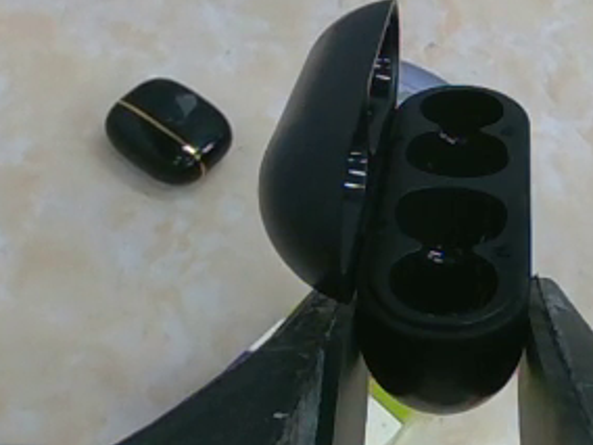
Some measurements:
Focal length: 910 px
What's the straight distance from the spot at 72,63 over to the spot at 324,143 in mm?
Approx. 363 mm.
What is the depth value of the spot at 157,239 in mm?
Approx. 415 mm.
In terms of distance to the camera, which is greater: the spot at 76,270 or the spot at 516,86?
The spot at 516,86.
